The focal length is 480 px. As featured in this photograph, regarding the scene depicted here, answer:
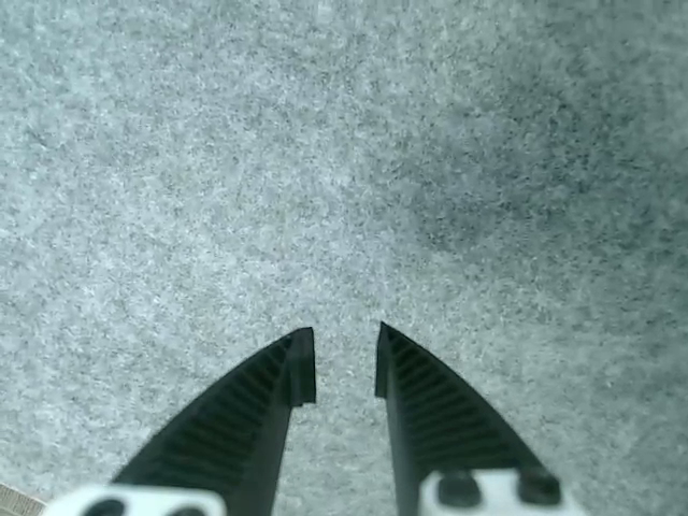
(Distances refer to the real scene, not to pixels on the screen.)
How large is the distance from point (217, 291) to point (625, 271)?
0.516ft

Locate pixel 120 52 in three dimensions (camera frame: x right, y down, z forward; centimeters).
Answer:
(-7.8, -7.3, 17.1)

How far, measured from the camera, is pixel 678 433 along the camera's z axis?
0.20 metres

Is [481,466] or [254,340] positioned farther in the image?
[254,340]

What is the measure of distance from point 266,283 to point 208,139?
0.192 feet

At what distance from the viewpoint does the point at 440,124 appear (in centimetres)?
17.2

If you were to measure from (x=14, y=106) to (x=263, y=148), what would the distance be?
93 millimetres

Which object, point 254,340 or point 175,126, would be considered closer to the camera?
point 175,126

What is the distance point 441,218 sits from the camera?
0.18 metres

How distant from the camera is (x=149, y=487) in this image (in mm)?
78

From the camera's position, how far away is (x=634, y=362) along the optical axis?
0.636ft

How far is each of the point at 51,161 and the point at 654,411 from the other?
25.7cm

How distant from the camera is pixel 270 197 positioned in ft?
0.60

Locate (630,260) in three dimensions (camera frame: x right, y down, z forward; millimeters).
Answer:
(108, 1, 183)

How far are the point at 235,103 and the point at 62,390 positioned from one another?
5.67 inches

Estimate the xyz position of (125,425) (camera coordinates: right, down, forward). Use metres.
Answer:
(-0.095, 0.073, 0.213)

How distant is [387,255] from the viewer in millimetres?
186

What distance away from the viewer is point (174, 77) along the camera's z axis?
172 mm

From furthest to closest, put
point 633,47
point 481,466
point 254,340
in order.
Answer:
point 254,340
point 633,47
point 481,466

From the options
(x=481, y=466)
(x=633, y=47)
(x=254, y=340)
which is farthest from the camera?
(x=254, y=340)

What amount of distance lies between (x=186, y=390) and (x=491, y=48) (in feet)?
0.58

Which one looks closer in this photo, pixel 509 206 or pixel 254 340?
pixel 509 206

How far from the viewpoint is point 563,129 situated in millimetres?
171
